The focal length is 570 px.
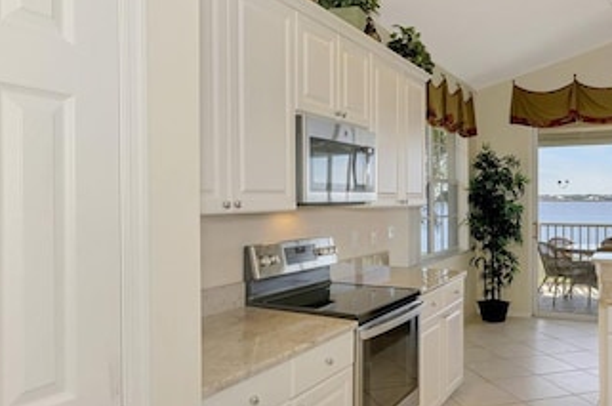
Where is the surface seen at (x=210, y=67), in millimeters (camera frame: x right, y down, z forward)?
(-334, -487, 2090)

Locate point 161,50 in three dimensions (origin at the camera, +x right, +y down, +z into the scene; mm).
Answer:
(-339, -364, 1398)

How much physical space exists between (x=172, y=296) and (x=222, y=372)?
1.35 feet

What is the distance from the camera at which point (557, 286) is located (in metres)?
6.55

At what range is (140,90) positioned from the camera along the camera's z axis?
4.39ft

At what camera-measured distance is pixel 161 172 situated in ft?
4.56

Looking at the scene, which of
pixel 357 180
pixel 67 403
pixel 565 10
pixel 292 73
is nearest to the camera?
pixel 67 403

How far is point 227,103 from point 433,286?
6.08 feet

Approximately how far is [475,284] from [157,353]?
5.53m

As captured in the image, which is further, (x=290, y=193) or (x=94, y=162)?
(x=290, y=193)

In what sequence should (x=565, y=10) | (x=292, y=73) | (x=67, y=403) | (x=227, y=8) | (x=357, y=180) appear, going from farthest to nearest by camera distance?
(x=565, y=10)
(x=357, y=180)
(x=292, y=73)
(x=227, y=8)
(x=67, y=403)

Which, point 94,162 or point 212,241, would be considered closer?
point 94,162

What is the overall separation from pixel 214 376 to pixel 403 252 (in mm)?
3114

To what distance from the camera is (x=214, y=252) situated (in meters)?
2.57

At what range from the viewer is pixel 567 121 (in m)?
5.94

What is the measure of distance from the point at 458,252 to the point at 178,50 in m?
5.12

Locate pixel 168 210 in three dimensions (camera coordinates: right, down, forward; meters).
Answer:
(-0.32, 0.02, 1.41)

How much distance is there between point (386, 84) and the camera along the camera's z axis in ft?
11.4

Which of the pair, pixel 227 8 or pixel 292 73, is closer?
pixel 227 8

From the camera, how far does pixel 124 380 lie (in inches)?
51.6

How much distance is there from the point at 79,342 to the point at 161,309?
21 cm

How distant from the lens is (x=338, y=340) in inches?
89.7

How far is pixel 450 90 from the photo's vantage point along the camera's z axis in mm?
5808
